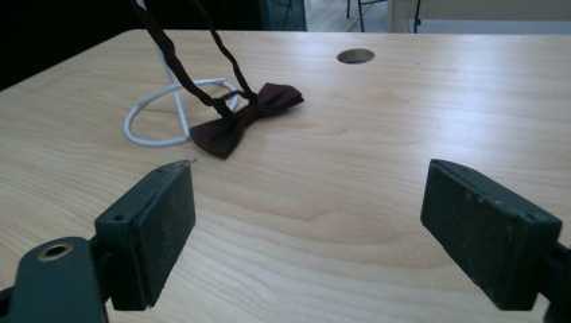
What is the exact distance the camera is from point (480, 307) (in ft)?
0.50

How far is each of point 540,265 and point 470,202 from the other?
0.73 inches

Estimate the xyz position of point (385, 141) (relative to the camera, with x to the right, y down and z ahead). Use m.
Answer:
(0.088, -0.017, 0.257)

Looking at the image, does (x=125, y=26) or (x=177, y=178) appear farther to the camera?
(x=125, y=26)

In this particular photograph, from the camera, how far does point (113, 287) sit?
66 mm

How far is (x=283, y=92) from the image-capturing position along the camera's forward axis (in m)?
0.31

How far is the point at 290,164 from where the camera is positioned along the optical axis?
0.25m

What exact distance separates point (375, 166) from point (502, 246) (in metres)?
0.17

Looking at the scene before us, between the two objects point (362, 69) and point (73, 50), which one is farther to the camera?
point (73, 50)

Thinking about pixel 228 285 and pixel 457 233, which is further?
pixel 228 285

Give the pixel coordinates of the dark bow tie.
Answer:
(244, 119)

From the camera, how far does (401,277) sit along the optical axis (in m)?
0.17

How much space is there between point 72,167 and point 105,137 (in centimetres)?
4.8

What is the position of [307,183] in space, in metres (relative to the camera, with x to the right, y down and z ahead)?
(0.018, 0.018, 0.235)

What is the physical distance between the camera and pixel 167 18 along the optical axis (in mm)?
1223

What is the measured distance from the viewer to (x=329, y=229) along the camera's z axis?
0.20 m

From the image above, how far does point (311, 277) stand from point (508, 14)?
1.53m

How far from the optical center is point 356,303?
6.41 inches
